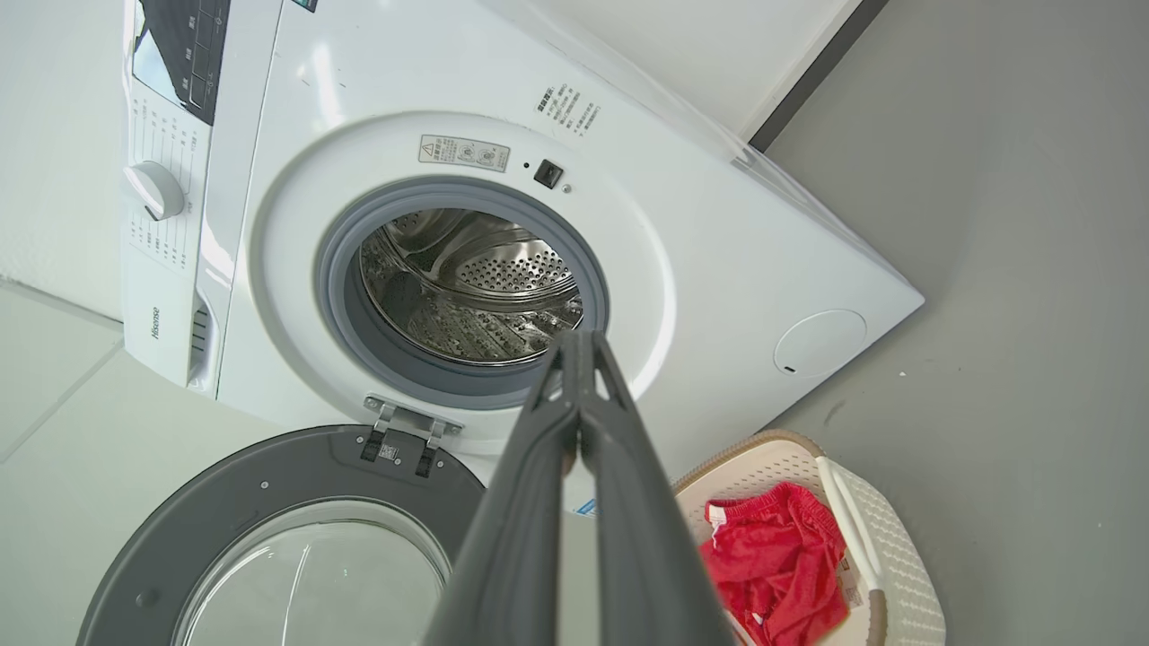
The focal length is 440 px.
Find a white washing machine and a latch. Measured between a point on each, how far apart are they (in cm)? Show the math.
White washing machine: at (436, 191), depth ≈ 43.3 cm
Latch: at (400, 420), depth ≈ 62.8 cm
Difference in the image plane ≈ 28.9 cm
Depth difference = 62.8 - 43.3 = 19.5 cm
Distance = sqrt(difference in the image plane^2 + depth difference^2) = sqrt(28.9^2 + 19.5^2) = 34.9 cm
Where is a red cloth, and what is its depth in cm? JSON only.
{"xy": [776, 548], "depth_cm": 49.5}
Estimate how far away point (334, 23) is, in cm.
33.3
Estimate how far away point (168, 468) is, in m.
0.948
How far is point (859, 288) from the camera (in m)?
0.495
